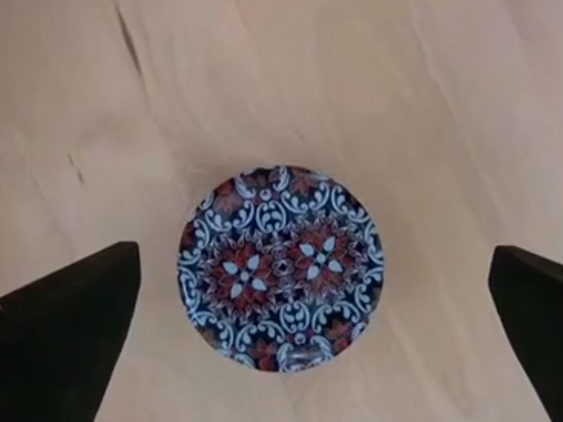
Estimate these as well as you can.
the purple patterned holder aperture needed: 2.4 inches
the purple patterned holder distance to camera: 5.8 inches
